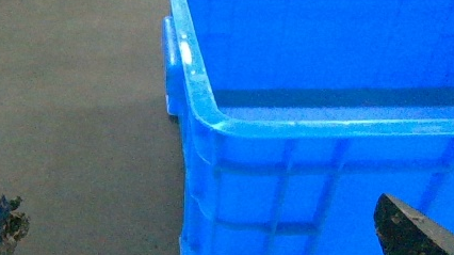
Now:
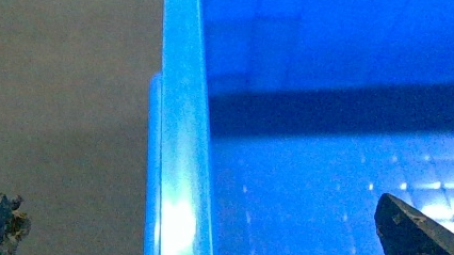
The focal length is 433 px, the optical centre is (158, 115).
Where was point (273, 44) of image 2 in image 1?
[218, 51]
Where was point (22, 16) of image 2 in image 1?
[56, 59]
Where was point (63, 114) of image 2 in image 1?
[89, 101]
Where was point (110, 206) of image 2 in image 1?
[122, 137]
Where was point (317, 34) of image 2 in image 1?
[241, 46]
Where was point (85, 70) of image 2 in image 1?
[102, 83]
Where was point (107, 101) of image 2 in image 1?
[117, 96]
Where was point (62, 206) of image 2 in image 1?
[92, 137]
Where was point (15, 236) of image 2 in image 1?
on the gripper
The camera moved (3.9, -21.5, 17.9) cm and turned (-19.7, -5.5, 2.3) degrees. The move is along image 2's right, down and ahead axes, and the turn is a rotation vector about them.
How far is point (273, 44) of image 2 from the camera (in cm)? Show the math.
Match in image 1: (218, 51)
Lens distortion: small
With the camera's turn undone = (218, 51) rotated by (19.7, 5.5, -2.3) degrees = (265, -123)
Parallax in y = -123 − 44 = -167 px
Pixels from centre = -123 − 115 = -238 px
Depth = (focal length × move down − pixels from centre × move ahead) ÷ parallax = (433 × (-21.5) − (-238) × 17.9) ÷ (-167) = (-9309.5 − (-4260.2)) ÷ (-167) = -5049.3 ÷ (-167) = 30.2 cm
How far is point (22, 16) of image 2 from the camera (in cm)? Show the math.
Match in image 1: (56, 59)
Lens distortion: small
With the camera's turn undone = (56, 59) rotated by (19.7, 5.5, -2.3) degrees = (85, -100)
Parallax in y = -100 − 16 = -116 px
Pixels from centre = -100 − 115 = -215 px
Depth = (focal length × move down − pixels from centre × move ahead) ÷ parallax = (433 × (-21.5) − (-215) × 17.9) ÷ (-116) = (-9309.5 − (-3848.5)) ÷ (-116) = -5461 ÷ (-116) = 47.1 cm
